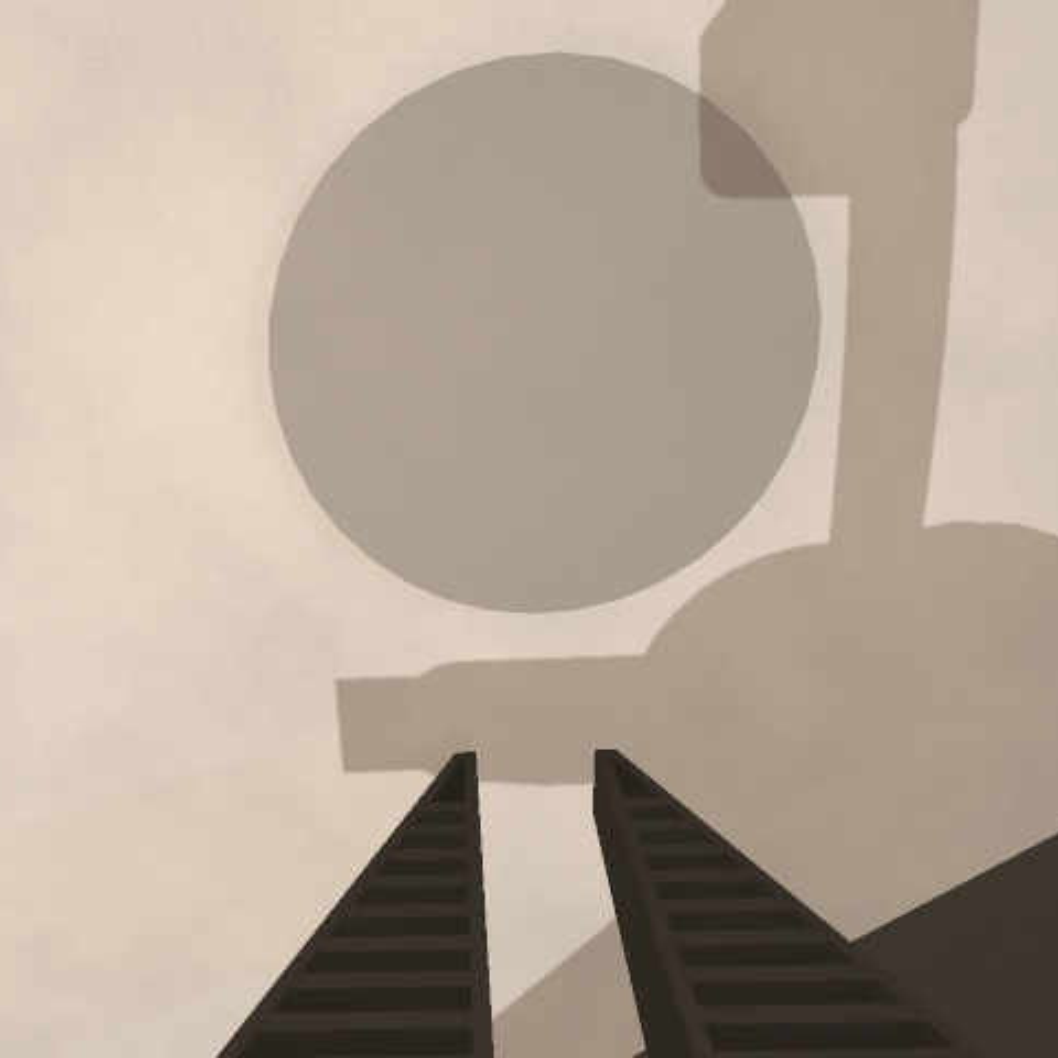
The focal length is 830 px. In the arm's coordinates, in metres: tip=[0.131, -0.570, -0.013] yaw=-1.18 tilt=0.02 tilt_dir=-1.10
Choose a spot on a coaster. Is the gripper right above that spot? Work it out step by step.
Coaster: at (545, 333)
Where the gripper would land: (522, 713)
Gap right in the image ≈ 0.003 m
Gap up in the image ≈ 0.079 m
Image right, in the arm's axes = (cos(yaw), sin(yaw)) = (cos(-1.18), sin(-1.18)) = (0.381, -0.925)
Image up, in the arm's axes = (-sin(yaw), cos(yaw)) = (0.925, 0.381)
Move = gap right * image right + gap up * image up = 0.003 * (0.381, -0.925) + 0.079 * (0.925, 0.381) = (0.074, 0.027) m
Goal = tip + move = (0.131, -0.570) + (0.074, 0.027) = (0.205, -0.543) m
Length of the move = sqrt(0.074^2 + 0.027^2) = 0.079 m
Lined up (within 0.02 m)? 0.079 >= 0.02, so no
